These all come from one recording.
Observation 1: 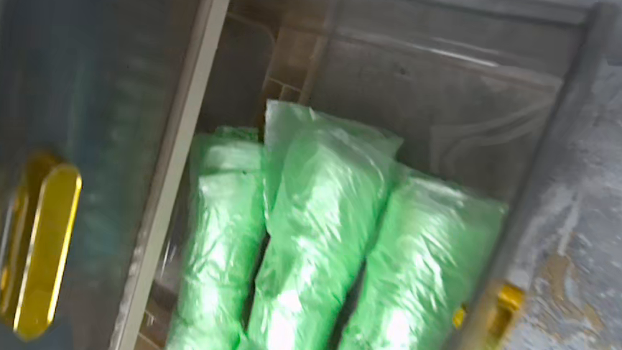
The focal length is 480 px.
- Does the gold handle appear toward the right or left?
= left
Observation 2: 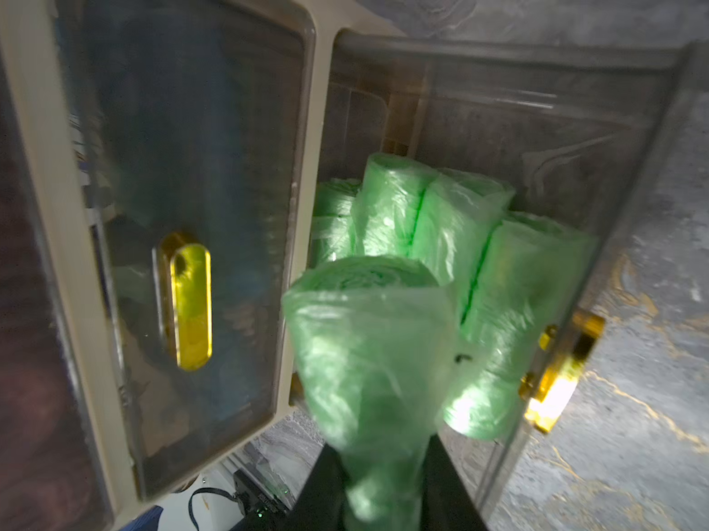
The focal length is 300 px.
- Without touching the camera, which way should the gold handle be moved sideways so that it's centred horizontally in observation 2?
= right
